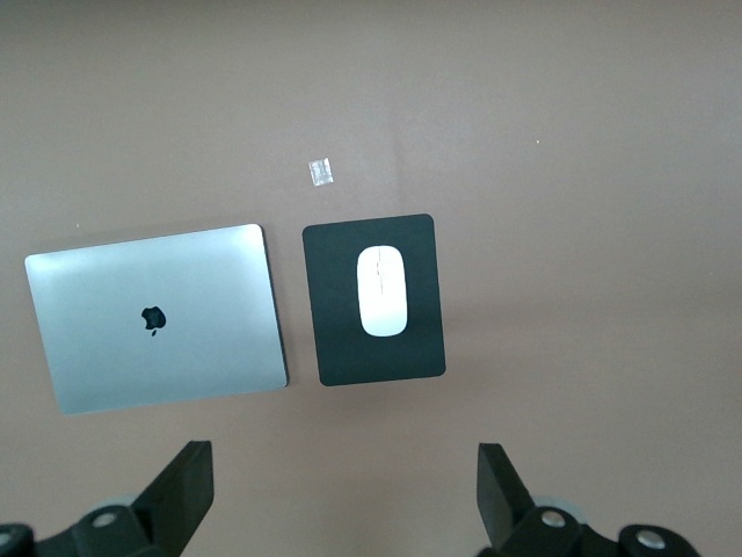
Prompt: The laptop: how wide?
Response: 213 mm wide.

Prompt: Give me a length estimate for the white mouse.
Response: close to 113 mm

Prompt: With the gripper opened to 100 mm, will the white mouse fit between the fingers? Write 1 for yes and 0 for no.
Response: 1

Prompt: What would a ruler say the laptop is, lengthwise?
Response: Roughly 308 mm.

